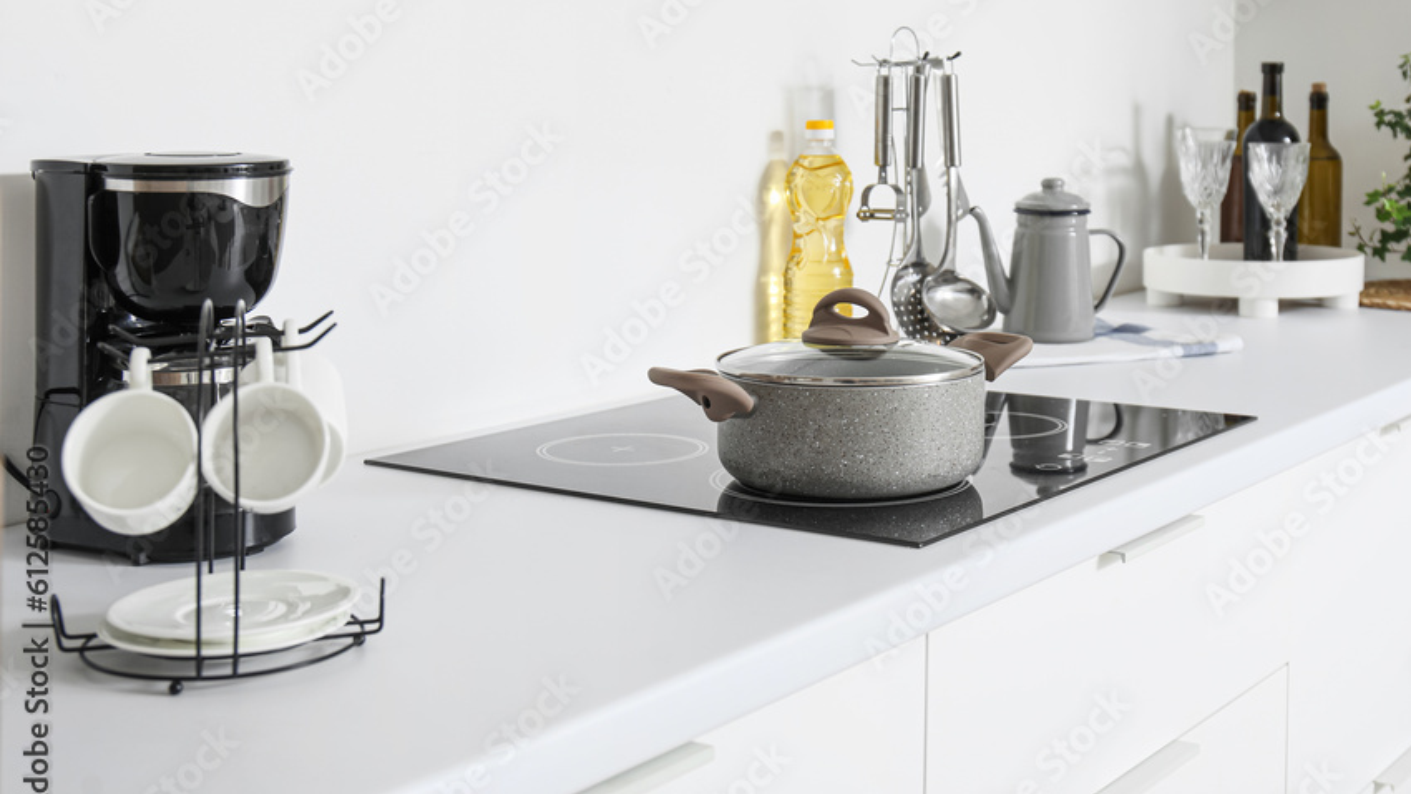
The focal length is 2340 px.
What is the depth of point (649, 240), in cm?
250.8
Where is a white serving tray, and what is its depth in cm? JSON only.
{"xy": [1254, 278], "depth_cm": 312.4}
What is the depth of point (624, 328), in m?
2.48
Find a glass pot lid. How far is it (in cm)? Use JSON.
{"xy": [849, 362], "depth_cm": 201.9}
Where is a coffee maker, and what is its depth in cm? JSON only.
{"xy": [155, 303], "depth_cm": 179.6}
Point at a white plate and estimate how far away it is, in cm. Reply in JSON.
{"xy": [221, 648], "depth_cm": 156.7}
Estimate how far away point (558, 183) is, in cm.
238.2
